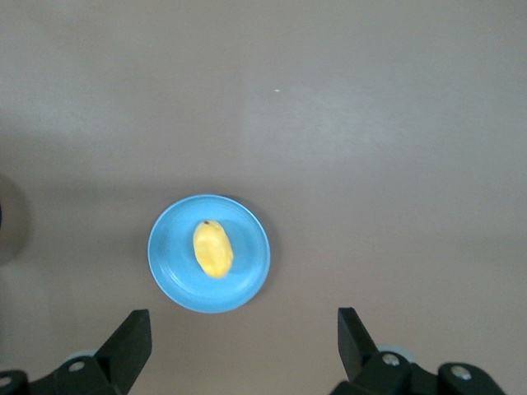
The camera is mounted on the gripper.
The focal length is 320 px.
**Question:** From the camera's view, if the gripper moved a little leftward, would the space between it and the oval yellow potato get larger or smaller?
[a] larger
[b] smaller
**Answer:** [b]

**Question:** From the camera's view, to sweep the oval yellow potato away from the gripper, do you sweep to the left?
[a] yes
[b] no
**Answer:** [a]

